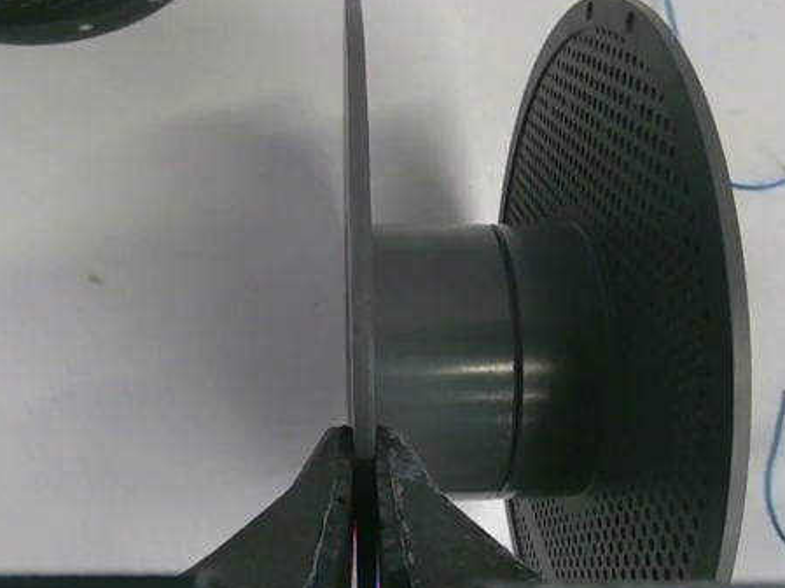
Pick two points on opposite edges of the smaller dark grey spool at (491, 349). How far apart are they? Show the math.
Actual size ~ 6.9 cm
Edge pixels: (491, 226), (491, 496)
Size in the image = 496 - 226 = 270 px
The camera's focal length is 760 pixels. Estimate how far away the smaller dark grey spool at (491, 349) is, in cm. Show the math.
Depth = focal length * actual size / size in the image = 760 * 6.9 / 270 = 19.4 cm
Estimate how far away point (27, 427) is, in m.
0.298
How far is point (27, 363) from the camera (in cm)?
29.7
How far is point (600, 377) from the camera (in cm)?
18.2
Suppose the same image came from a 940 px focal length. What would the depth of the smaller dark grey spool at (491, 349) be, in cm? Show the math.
Depth = focal length * actual size / size in the image = 940 * 6.9 / 270 = 24.0 cm
